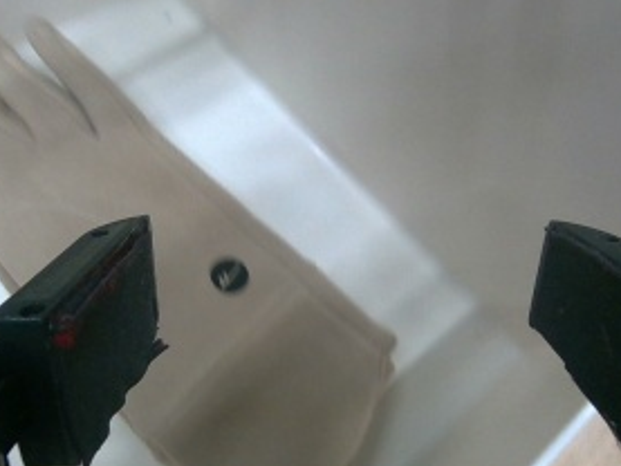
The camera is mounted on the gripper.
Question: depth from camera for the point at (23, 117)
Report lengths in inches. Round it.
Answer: 8 in

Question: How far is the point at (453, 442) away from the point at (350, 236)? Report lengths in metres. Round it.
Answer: 0.10 m

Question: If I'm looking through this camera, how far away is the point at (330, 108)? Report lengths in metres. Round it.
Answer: 0.23 m

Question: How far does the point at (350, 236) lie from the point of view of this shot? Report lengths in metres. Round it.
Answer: 0.23 m

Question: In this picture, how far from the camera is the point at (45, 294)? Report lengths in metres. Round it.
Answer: 0.07 m

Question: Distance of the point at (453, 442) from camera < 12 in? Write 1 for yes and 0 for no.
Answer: 1

